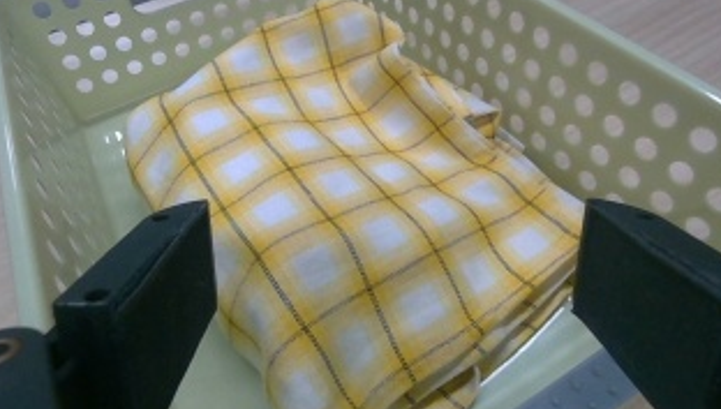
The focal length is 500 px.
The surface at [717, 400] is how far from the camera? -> about 6.7 centimetres
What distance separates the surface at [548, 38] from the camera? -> about 20.5 centimetres
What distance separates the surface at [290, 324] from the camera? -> about 15.5 centimetres
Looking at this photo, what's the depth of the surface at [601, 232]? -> about 9.1 centimetres
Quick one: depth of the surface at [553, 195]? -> about 21.6 centimetres
